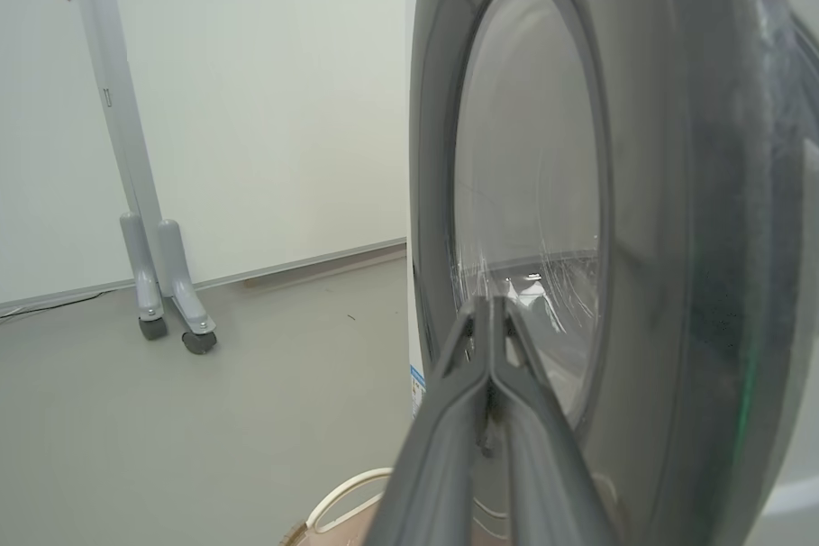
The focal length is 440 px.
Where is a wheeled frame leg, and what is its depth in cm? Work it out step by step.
Location: (150, 309)
Opposite edges: (131, 211), (155, 338)
Size in the image = √((155 - 131)² + (338 - 211)²) = 129 px
Real size ≈ 27.8 cm
Distance from the camera = focal length × real size / size in the image = 440 × 27.8 / 129 = 94.8 cm
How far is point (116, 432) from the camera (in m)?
0.715
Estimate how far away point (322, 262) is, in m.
1.263
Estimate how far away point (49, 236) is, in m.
0.918
